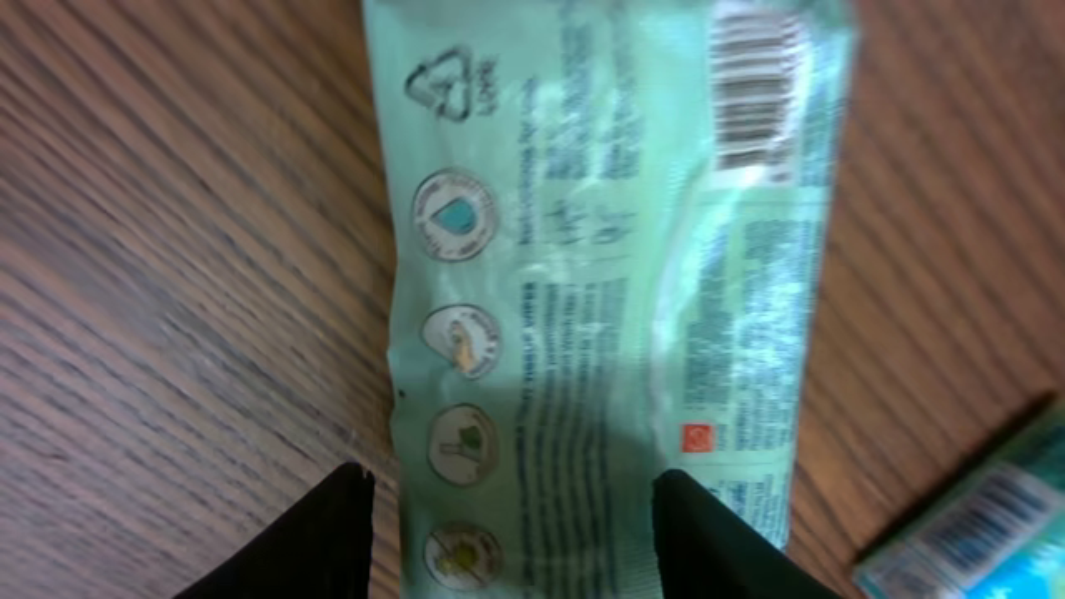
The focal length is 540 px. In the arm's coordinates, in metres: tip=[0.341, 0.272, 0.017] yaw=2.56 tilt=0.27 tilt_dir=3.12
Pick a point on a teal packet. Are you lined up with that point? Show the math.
Teal packet: pixel (982, 549)
Going straight down, the gripper lands at: (526, 495)
Offset right in the image ≈ 0.112 m
Offset up in the image ≈ -0.033 m
Image right, in the arm's axes = (cos(yaw), sin(yaw)) = (cos(2.56), sin(2.56)) = (-0.836, 0.549)
Image up, in the arm's axes = (-sin(yaw), cos(yaw)) = (-0.549, -0.836)
Move = offset right × image right + offset up × image up = 0.112 × (-0.836, 0.549) + (-0.033) × (-0.549, -0.836) = (-0.076, 0.089) m
Target = tip + move = (0.341, 0.272) + (-0.076, 0.089) = (0.265, 0.361) m
Length of the move = √((-0.076)² + 0.089²) = 0.117 m
Lined up (within 0.02 m)? 0.117 ≥ 0.02, so no
